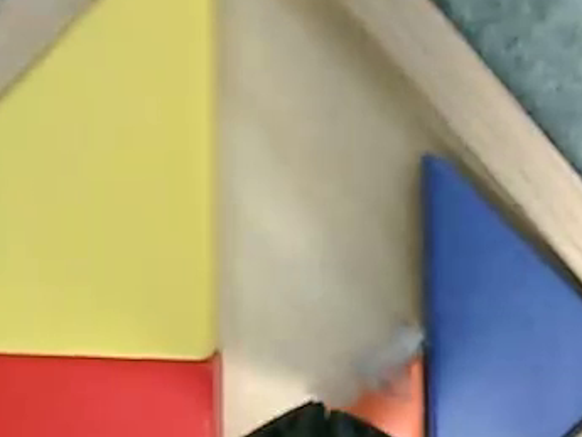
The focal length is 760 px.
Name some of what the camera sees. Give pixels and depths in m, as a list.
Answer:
- blue triangle (508, 334): 0.119 m
- tray (525, 184): 0.116 m

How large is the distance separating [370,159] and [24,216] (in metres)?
0.054

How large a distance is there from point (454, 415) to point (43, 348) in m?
0.067

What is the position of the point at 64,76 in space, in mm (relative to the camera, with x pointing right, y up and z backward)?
(-33, 21, -120)

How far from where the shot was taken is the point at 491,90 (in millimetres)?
115

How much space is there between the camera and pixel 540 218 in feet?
0.382

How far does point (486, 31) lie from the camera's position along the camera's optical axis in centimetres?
12.2

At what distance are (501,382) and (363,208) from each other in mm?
37

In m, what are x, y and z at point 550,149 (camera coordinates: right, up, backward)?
(0.040, 0.011, -0.115)

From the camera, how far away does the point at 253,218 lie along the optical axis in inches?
4.99

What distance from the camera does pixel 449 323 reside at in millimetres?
119

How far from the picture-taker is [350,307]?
12.7 centimetres

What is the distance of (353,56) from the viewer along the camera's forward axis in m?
0.122

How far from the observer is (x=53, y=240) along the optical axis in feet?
0.401

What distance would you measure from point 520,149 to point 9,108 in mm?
77
